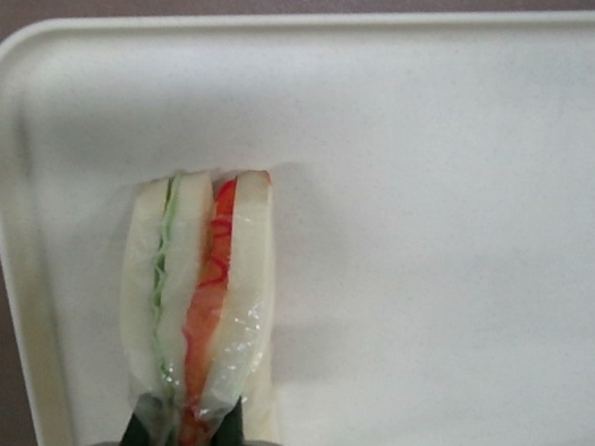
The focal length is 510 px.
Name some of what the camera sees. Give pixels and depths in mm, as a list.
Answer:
- cream tray (465,231): 204 mm
- sandwich (202,297): 140 mm

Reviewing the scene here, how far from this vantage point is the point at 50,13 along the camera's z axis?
0.164 meters

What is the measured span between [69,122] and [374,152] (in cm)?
10.9

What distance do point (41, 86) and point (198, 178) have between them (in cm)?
6.2

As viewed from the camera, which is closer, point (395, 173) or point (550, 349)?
point (395, 173)

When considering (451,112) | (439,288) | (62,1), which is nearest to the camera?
(62,1)

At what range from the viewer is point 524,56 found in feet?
0.607

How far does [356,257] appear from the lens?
0.664 ft

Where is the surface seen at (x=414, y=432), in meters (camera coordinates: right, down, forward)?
(0.052, 0.094, 0.233)

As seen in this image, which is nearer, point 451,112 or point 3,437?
point 451,112

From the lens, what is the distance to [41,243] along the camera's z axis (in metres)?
0.186

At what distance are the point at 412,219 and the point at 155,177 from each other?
98mm

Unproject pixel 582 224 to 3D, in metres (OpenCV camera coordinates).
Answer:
(0.111, 0.001, 0.209)

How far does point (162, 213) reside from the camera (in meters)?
0.161

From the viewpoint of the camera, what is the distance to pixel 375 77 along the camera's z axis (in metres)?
0.181

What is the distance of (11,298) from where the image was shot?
19.0 centimetres

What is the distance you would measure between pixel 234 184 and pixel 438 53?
84 mm

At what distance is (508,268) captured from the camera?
21.1cm
